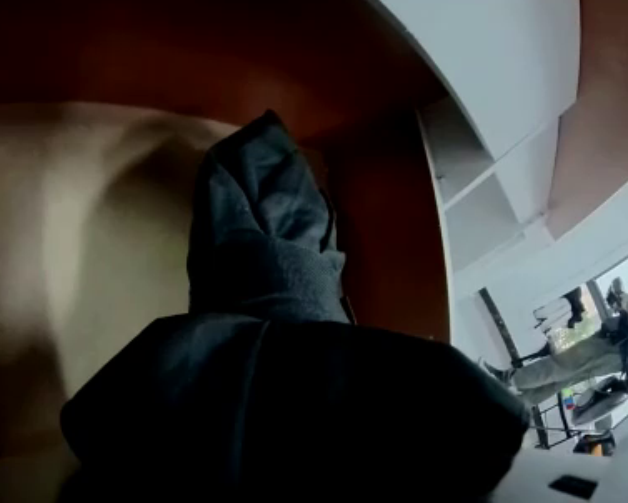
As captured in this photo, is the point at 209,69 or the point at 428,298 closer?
the point at 209,69

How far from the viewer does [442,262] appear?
0.18 m

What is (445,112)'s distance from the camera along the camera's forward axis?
7.26 inches

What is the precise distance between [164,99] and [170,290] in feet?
0.43

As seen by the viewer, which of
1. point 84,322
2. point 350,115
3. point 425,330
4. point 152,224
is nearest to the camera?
point 84,322

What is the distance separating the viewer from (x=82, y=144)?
0.11 m

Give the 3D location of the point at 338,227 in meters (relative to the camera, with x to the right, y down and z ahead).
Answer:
(0.024, -0.024, 0.247)

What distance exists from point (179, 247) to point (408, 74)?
19.5 cm

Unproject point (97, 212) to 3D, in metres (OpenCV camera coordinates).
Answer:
(-0.120, -0.027, 0.113)

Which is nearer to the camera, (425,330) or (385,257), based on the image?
(425,330)

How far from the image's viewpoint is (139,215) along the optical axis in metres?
0.13

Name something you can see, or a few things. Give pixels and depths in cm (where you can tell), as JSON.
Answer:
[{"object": "open wooden drawer", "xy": [59, 255], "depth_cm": 9.4}, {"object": "dark folded umbrella", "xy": [277, 418]}]

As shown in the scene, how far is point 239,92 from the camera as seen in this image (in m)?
0.16

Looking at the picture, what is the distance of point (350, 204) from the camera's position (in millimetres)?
236

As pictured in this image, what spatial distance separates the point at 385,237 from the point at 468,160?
87 millimetres

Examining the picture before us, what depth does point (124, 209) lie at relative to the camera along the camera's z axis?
0.12m

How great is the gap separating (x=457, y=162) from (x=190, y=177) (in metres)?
0.19

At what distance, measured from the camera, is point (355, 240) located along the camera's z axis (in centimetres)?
23.4
